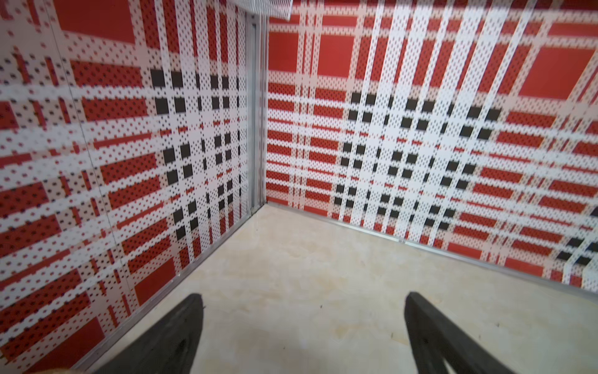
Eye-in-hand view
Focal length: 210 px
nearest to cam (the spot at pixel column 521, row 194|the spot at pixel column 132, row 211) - The spot at pixel column 132, row 211
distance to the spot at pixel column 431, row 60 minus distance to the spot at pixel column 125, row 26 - 15.0 cm
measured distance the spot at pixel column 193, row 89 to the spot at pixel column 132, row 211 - 19.9 cm
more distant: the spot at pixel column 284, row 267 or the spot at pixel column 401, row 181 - The spot at pixel column 401, row 181
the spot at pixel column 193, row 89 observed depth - 34.3 cm
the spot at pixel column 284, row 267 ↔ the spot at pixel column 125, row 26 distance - 37.6 cm
